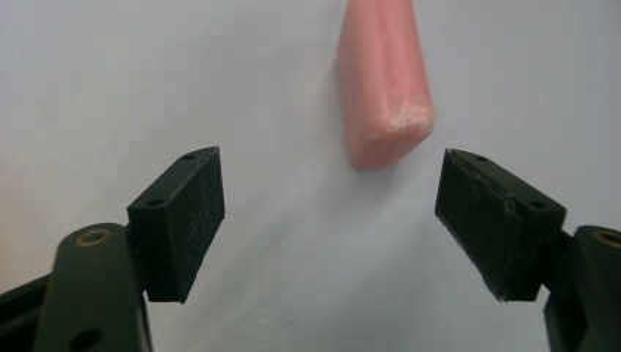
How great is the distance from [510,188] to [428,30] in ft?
0.510

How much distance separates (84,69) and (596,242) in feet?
0.777

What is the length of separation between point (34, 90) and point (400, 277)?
22.6 cm

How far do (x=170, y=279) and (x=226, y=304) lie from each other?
8.7 cm

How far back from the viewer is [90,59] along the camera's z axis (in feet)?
0.607

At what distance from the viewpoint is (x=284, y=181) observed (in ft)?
0.564

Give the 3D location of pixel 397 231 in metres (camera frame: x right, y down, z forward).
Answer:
(0.046, 0.029, 0.168)

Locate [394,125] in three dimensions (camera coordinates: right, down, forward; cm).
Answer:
(3.3, -2.0, 12.6)

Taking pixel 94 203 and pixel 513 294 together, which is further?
pixel 94 203

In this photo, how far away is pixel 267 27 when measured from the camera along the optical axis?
19.6 cm

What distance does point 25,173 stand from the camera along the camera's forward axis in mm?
166

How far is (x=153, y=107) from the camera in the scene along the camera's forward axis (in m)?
0.179

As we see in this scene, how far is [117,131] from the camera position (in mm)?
174

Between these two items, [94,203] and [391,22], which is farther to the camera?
[94,203]

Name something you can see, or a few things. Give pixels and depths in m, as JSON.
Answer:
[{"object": "pink rounded soap-like bar", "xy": [384, 88], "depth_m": 0.129}]

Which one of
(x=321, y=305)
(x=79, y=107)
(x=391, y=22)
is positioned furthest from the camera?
(x=79, y=107)

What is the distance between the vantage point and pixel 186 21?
194mm

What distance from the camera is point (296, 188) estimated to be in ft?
0.562
